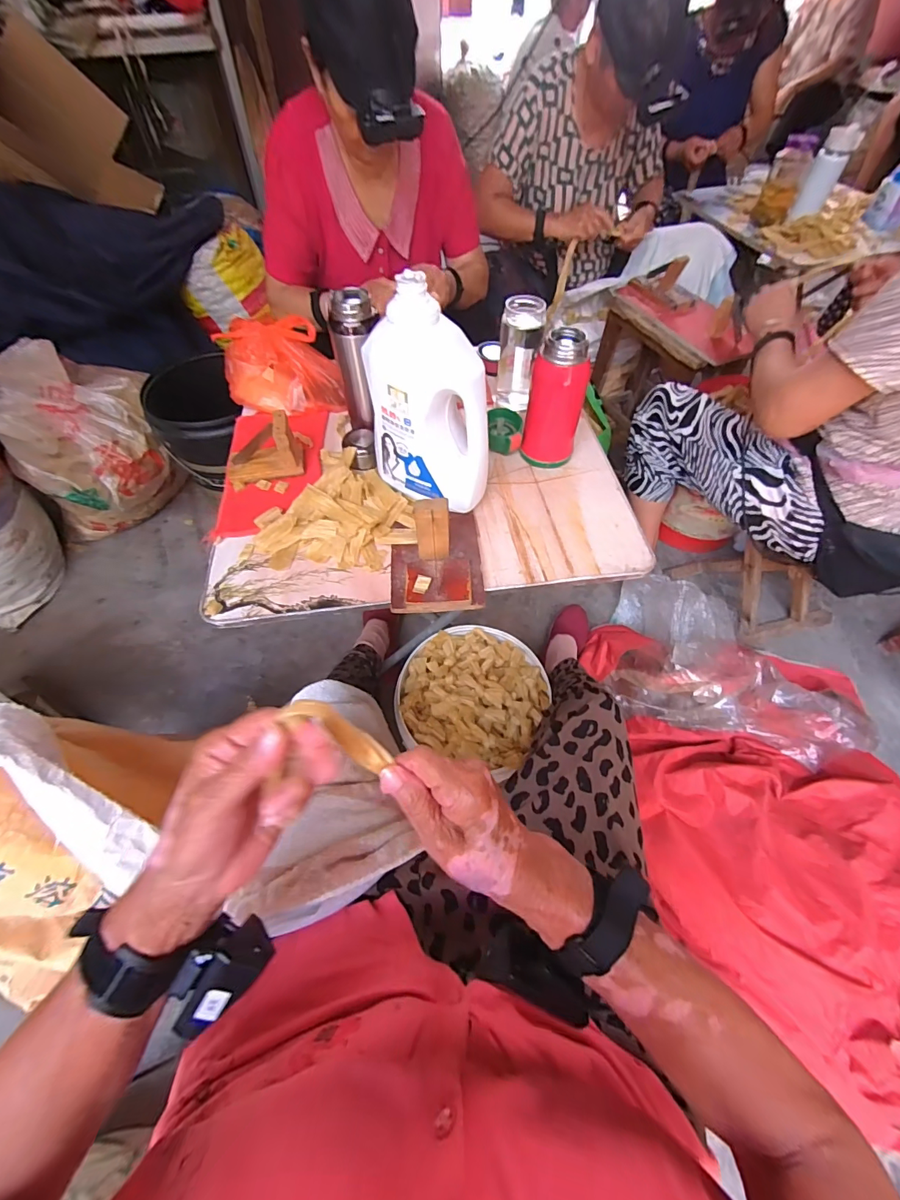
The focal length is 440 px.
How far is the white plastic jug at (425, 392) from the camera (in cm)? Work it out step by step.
Edge pixels: (419, 272), (451, 512)
Physical size: about 29.4 cm
Size in the image = sqrt((451 - 419)^2 + (512 - 272)^2) = 242 px
Depth = focal length * physical size / size in the image = 440 * 29.4 / 242 = 53.5 cm
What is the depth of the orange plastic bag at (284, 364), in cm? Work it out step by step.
Edge pixels: (225, 371), (340, 372)
Physical size: about 19.5 cm
Size in the image = sqrt((340 - 225)^2 + (372 - 371)^2) = 115 px
Depth = focal length * physical size / size in the image = 440 * 19.5 / 115 = 74.6 cm
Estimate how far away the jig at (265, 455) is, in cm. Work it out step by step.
Edge pixels: (274, 412), (274, 481)
Physical size: about 10.3 cm
Size in the image = 481 - 412 = 69 px
Depth = focal length * physical size / size in the image = 440 * 10.3 / 69 = 65.7 cm
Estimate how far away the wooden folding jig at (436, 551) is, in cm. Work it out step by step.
Edge pixels: (437, 499), (437, 613)
Physical size: about 14.2 cm
Size in the image = 613 - 499 = 114 px
Depth = focal length * physical size / size in the image = 440 * 14.2 / 114 = 54.8 cm
